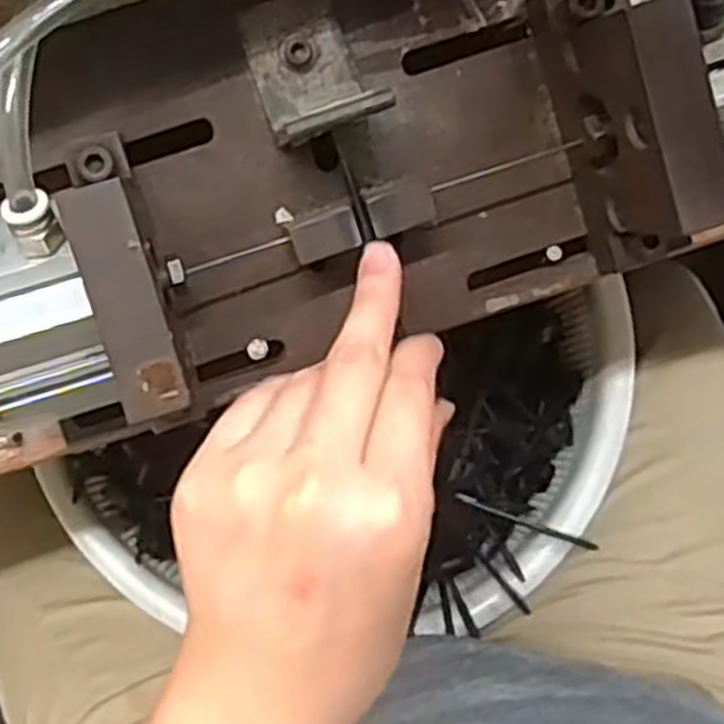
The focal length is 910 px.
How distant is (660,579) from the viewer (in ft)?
1.659

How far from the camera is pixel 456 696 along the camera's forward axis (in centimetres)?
38.7

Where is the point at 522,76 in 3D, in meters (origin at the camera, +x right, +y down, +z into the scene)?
(0.058, -0.106, 0.337)

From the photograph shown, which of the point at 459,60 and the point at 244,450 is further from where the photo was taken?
the point at 459,60

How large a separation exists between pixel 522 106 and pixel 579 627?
0.291 metres

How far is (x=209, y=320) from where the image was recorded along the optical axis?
0.333m

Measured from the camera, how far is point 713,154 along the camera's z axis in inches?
11.08

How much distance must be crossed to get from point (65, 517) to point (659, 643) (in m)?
0.319

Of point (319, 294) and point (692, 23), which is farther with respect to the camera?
point (319, 294)

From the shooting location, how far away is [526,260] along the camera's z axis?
350mm

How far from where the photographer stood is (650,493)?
0.536 meters

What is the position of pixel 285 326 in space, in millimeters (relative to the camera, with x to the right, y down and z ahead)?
(-29, -14, 338)

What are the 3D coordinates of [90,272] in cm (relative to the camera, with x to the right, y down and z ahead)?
(-7.8, -2.6, 25.4)

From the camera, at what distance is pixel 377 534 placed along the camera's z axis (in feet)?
0.761

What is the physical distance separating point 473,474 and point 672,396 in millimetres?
141

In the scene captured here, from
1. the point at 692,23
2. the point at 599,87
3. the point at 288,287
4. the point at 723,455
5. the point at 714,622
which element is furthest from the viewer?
the point at 723,455

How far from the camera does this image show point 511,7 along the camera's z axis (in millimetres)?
331

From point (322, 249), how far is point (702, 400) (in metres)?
0.357

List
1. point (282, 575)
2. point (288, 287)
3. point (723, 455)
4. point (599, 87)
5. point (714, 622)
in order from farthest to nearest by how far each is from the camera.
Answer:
point (723, 455) > point (714, 622) > point (288, 287) > point (599, 87) > point (282, 575)

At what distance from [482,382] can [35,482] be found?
0.264m

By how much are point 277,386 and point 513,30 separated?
161 millimetres

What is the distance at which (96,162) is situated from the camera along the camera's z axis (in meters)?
0.291
